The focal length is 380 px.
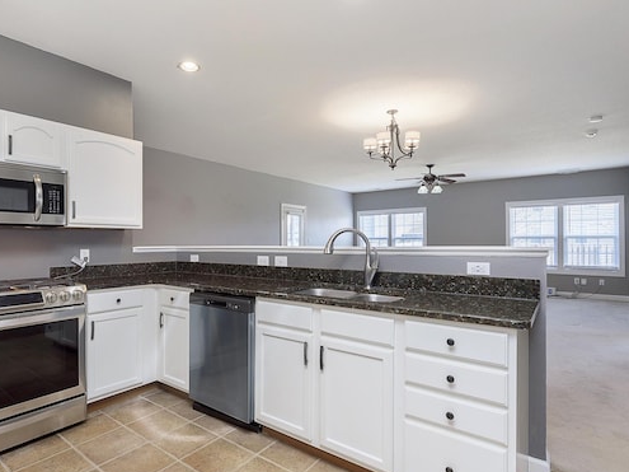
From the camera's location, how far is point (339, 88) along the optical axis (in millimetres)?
3471

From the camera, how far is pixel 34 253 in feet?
8.64

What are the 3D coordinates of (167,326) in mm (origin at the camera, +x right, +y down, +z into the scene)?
(-1133, 689, 2845)

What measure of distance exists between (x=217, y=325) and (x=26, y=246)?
1529mm

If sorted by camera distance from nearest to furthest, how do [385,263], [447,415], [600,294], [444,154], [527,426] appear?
[447,415]
[527,426]
[385,263]
[444,154]
[600,294]

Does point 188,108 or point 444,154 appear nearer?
point 188,108

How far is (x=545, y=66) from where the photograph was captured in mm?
3140

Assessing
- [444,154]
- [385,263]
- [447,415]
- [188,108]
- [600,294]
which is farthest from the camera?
[600,294]

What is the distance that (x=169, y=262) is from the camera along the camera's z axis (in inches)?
141

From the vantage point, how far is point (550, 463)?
2190 mm

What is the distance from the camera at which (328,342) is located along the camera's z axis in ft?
6.73

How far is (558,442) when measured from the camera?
7.93 feet

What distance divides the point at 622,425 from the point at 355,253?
6.75 feet

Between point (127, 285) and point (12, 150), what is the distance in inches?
45.3

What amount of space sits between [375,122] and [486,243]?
225 inches

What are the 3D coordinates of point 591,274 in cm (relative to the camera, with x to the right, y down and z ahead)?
(550, 76, 806)

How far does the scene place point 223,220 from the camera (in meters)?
6.60

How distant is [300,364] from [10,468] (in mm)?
1627

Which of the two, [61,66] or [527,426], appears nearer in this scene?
[527,426]

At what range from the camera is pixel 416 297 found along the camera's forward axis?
2205 mm

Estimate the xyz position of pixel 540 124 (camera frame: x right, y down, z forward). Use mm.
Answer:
(2659, -1327, 4705)

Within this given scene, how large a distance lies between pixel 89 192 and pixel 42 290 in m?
0.84
